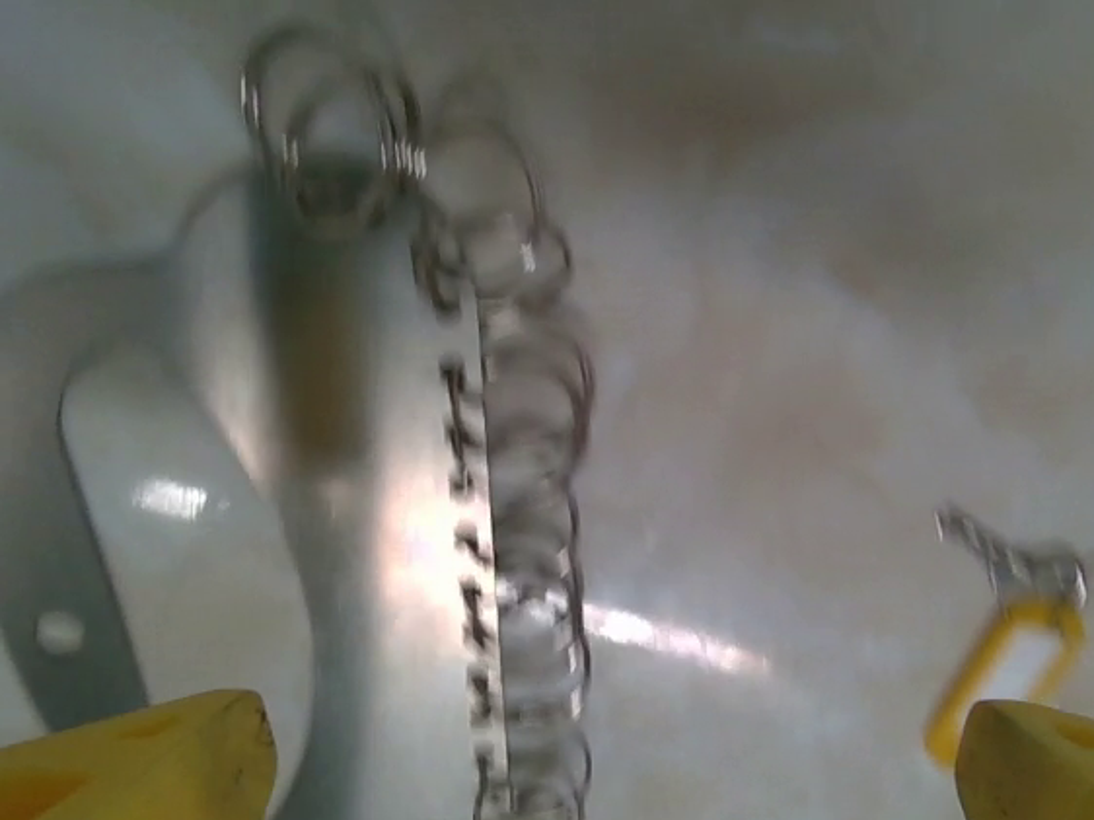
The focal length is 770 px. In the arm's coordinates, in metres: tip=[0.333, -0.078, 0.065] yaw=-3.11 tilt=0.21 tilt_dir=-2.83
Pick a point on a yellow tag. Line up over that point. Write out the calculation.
Yellow tag: at (1022, 657)
Where the gripper would land: (558, 535)
Gap right in the picture ≈ 0.101 m
Gap up in the picture ≈ -0.038 m
Picture right, in the arm's axes = (cos(yaw), sin(yaw)) = (cos(-3.11), sin(-3.11)) = (-1.000, -0.032)
Picture up, in the arm's axes = (-sin(yaw), cos(yaw)) = (0.032, -1.000)
Move = gap right × picture right + gap up × picture up = 0.101 × (-1.000, -0.032) + (-0.038) × (0.032, -1.000) = (-0.102, 0.035) m
Target = tip + move = (0.333, -0.078) + (-0.102, 0.035) = (0.231, -0.043) m
Length of the move = √((-0.102)² + 0.035²) = 0.108 m
Already lined up (within 0.02 m)? 0.108 ≥ 0.02, so no
